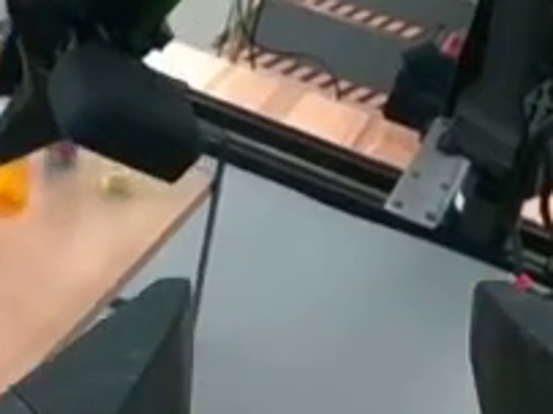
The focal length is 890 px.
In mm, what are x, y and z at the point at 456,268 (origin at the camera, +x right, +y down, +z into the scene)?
(154, 52, 769)

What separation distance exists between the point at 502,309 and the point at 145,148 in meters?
0.258

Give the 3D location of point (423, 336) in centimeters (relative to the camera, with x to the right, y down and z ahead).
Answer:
(11.4, 10.0, 69.5)

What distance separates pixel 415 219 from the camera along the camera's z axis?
78.9 centimetres

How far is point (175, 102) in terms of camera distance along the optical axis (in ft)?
1.166

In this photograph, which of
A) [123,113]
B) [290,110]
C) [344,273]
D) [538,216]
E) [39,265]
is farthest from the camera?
[290,110]

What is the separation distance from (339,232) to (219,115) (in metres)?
0.194

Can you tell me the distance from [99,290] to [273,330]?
0.228 m

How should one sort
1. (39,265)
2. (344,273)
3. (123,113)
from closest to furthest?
(123,113), (39,265), (344,273)

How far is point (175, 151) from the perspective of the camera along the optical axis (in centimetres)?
34.8

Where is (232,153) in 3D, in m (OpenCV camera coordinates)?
(-0.042, -0.051, 0.839)

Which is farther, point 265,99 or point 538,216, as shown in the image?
point 265,99

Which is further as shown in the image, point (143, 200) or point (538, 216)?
point (538, 216)

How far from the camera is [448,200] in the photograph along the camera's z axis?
0.810 m

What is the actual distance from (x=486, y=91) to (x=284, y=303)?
231 millimetres

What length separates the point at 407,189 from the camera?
2.681ft

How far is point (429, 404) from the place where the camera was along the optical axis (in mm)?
641

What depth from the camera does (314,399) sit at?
0.627 metres

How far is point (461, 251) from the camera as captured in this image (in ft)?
2.582

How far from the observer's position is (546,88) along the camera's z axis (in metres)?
0.689

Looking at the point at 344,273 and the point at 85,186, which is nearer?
the point at 85,186

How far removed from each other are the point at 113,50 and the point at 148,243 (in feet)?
0.563

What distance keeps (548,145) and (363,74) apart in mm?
1957
